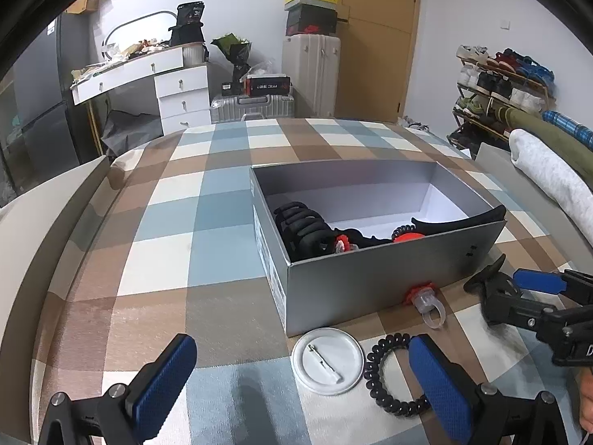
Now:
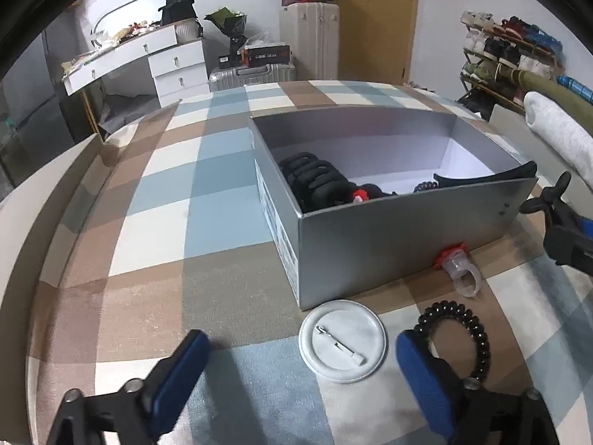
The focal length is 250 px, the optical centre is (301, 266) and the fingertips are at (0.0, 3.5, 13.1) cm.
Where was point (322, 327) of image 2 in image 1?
[312, 346]
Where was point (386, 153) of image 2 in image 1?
[369, 199]
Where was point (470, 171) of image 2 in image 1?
[447, 214]
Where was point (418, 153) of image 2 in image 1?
[399, 198]
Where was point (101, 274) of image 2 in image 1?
[110, 293]
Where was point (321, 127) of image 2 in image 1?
[313, 178]
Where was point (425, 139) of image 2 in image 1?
[407, 185]
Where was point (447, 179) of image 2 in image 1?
[424, 223]
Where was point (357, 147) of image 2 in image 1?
[344, 194]
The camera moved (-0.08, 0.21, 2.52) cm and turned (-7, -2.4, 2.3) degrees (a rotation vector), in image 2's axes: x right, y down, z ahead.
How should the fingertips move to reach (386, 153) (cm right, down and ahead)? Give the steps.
In image 1: (369, 199)
Lens distortion: too large to triangulate
Depth ≈ 17.6 cm
Right of the camera ≈ 6.7 cm
Down from the camera ≈ -9.0 cm
From the fingertips = (right, down, depth) - fingertips = (6.7, -9.0, 17.6) - (0.0, 3.5, 13.1) = (6.7, -12.5, 4.5) cm
Between the fingers? no
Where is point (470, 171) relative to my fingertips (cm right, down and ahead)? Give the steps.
In image 1: (447, 214)
Lens distortion: too large to triangulate
Depth ≈ 17.2 cm
Right of the camera ≈ 14.9 cm
Down from the camera ≈ -8.4 cm
From the fingertips = (right, down, depth) - fingertips = (14.9, -8.4, 17.2) - (0.0, 3.5, 13.1) = (14.9, -11.9, 4.1) cm
Between the fingers? no
